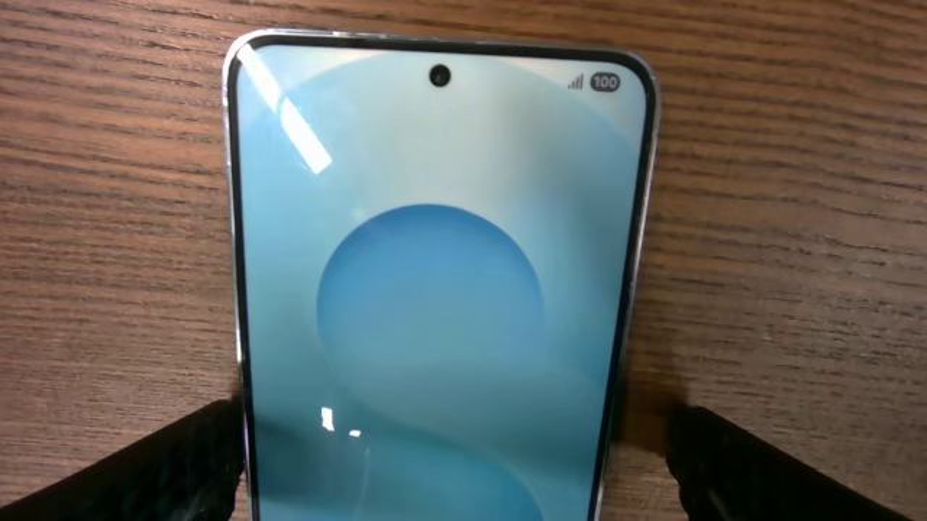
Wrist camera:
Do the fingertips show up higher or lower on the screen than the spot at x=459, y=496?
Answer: The fingertips are higher in the picture.
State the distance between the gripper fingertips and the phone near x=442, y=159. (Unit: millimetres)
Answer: The gap from the gripper tips to the phone near x=442, y=159 is around 53 millimeters.
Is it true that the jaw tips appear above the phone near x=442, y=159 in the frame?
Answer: No.
